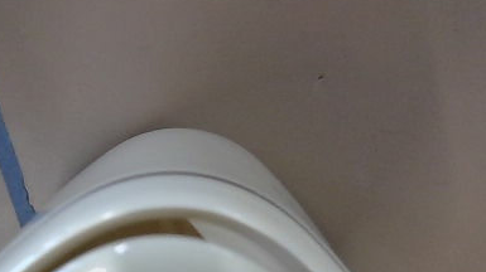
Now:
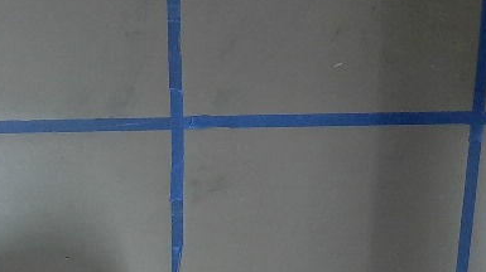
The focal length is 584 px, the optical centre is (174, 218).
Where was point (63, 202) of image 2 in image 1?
out of view
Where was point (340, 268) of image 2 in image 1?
out of view
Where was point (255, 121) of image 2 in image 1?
out of view
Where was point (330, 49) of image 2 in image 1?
out of view
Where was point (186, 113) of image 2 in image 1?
out of view
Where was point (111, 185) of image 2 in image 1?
out of view
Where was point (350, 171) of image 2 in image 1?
out of view
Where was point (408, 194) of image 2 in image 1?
out of view
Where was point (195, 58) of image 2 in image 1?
out of view
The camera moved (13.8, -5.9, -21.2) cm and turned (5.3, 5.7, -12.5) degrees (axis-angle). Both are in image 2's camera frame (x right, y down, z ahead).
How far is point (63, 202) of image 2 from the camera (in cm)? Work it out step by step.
In image 1: out of view, so can't triangulate
Depth ~ 47.4 cm
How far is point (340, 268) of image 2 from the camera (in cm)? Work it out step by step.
In image 1: out of view, so can't triangulate
Depth ~ 48.7 cm
